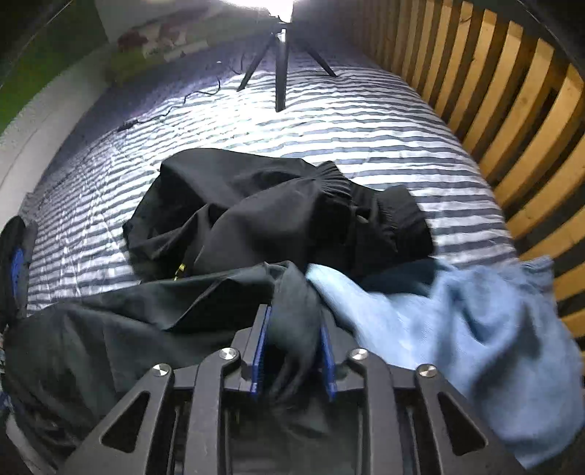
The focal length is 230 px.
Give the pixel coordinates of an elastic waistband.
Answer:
(334,182)

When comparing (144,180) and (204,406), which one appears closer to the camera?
(204,406)

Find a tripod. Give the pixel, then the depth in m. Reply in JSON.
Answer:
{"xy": [280, 73], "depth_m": 0.256}

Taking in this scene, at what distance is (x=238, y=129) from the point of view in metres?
0.275

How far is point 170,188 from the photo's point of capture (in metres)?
0.205

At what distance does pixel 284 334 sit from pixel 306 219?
2.56 inches

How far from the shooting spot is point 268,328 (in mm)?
96

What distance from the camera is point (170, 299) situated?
12.5cm

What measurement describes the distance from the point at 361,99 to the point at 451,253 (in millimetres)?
271

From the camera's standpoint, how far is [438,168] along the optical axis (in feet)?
0.752

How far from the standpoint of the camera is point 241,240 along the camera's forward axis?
13.2 cm

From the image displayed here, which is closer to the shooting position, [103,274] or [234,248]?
[234,248]

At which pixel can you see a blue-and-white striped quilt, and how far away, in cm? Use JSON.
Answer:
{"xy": [366, 121], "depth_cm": 26.3}

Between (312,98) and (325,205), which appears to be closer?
(325,205)

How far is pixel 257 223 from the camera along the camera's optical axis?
0.131 metres

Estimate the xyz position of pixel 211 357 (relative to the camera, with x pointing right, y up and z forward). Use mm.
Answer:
(-29, -38, 70)

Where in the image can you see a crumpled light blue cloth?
(457,336)

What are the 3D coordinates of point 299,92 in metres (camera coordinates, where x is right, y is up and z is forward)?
(0.010, 0.266, 0.305)

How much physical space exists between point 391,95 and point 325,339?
0.405 m

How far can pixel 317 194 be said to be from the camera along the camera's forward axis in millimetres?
131

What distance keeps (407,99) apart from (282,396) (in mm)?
443
